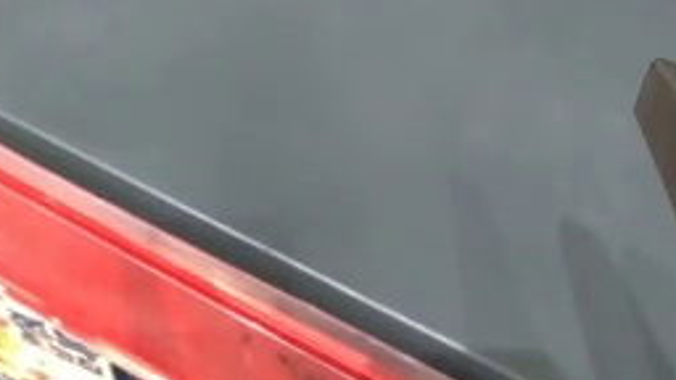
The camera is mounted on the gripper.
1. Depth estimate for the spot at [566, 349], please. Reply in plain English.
The distance between the lens and the spot at [566, 349] is 197 millimetres.
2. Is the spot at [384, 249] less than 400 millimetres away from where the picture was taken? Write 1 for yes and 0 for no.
1
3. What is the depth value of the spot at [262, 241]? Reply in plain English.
Along the camera's viewing axis, the spot at [262, 241] is 197 millimetres out.
